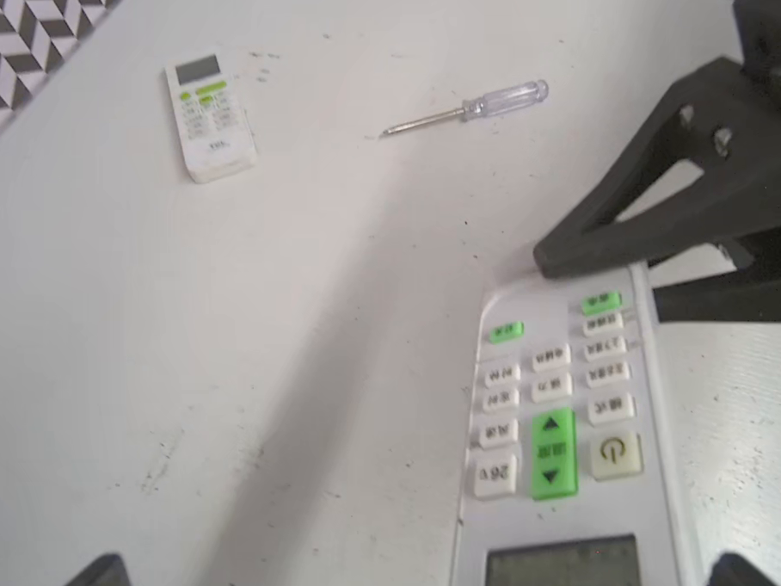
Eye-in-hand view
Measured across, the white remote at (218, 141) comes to 56 mm.
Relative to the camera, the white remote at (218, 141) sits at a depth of 473 mm.
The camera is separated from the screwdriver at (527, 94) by 486 mm.
